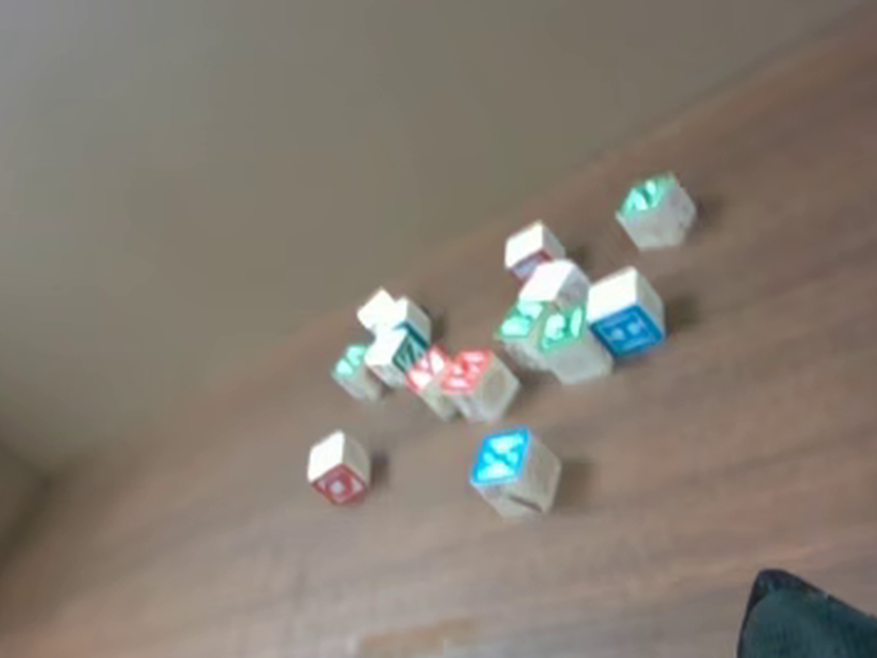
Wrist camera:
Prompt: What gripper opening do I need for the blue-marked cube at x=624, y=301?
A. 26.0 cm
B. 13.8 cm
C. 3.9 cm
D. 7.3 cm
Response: C

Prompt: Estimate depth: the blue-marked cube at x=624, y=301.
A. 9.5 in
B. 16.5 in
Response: B

